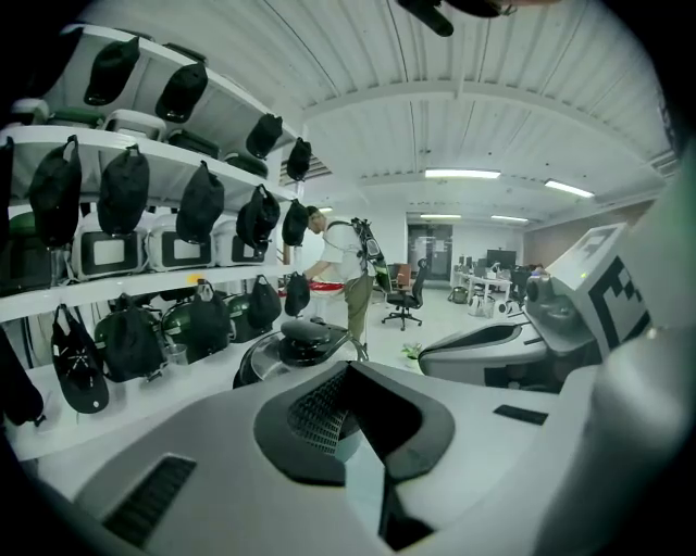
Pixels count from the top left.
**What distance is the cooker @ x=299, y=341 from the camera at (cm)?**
26.8 centimeters

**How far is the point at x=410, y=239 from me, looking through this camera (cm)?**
503.8 centimeters

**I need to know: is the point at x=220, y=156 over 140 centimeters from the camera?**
no

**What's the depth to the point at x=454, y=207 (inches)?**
162.2 inches

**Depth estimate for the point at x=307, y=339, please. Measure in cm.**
26.2 centimeters

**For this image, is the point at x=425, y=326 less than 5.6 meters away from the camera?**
yes

